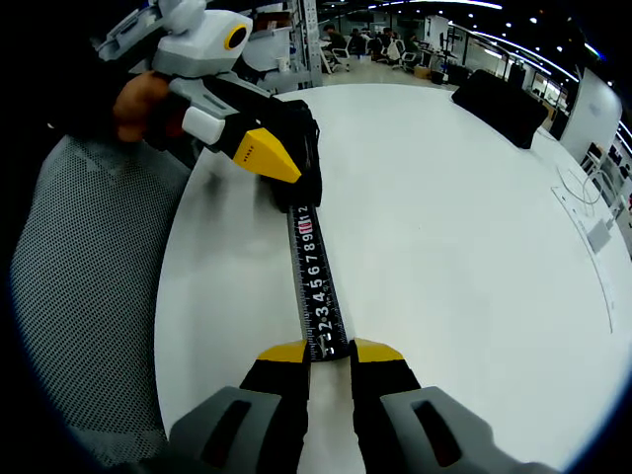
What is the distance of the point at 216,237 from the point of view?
0.182 meters

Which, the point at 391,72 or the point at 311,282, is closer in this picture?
the point at 311,282

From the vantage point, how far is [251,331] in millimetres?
132

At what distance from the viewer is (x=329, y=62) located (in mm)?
2880

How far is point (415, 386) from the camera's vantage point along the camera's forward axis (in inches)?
2.39

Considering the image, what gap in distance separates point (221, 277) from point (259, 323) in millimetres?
53

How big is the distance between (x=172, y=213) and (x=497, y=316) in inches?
14.86

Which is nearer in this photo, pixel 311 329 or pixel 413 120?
pixel 311 329

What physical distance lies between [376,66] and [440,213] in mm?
4835

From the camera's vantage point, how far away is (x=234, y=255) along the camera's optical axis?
16.9cm

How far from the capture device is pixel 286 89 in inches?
30.58

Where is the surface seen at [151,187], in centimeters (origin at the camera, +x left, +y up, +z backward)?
(23.2, 7.5, -20.3)

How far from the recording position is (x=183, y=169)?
0.839ft

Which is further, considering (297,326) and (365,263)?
(365,263)

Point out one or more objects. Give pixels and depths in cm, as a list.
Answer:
- case (298,148): 15.4 cm
- blade (313,281): 13.8 cm

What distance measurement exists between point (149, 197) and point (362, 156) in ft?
0.906

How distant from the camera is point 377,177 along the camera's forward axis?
0.207 m

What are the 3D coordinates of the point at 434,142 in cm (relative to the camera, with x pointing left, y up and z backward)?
(-15.4, 14.2, -24.4)
